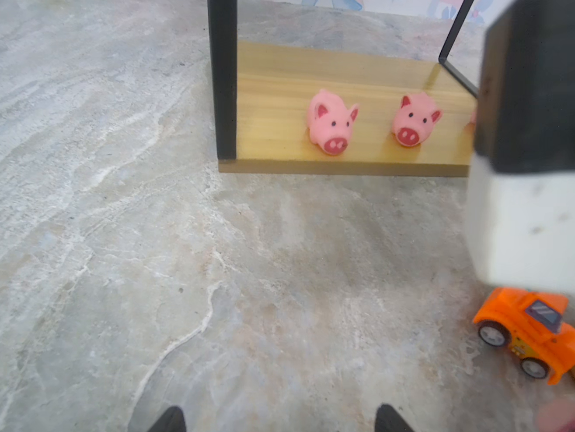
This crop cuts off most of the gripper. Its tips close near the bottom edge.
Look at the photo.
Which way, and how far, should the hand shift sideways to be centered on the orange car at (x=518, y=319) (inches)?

Right: 4.7 inches.

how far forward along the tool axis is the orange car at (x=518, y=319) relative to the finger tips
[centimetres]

5.3 centimetres.

